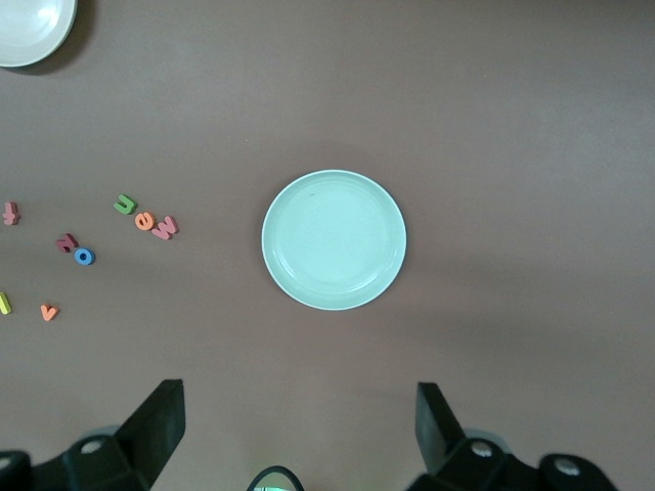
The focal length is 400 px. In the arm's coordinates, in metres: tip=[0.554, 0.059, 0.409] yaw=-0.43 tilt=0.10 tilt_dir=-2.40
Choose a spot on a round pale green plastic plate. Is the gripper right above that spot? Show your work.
Round pale green plastic plate: at (333, 232)
Spot straight below the gripper: (330, 229)
Error right in the image ~ 0.004 m
Error up in the image ~ -0.004 m
Image right, in the arm's axes = (cos(yaw), sin(yaw)) = (cos(-0.43), sin(-0.43)) = (0.909, -0.417)
Image up, in the arm's axes = (-sin(yaw), cos(yaw)) = (0.417, 0.909)
Move = error right * image right + error up * image up = 0.004 * (0.909, -0.417) + (-0.004) * (0.417, 0.909) = (0.002, -0.005) m
Target = tip + move = (0.554, 0.059) + (0.002, -0.005) = (0.556, 0.054) m
Length of the move = sqrt(0.002**2 + (-0.005)**2) = 0.005 m
Lined up (within 0.02 m)? 0.005 < 0.02, so yes
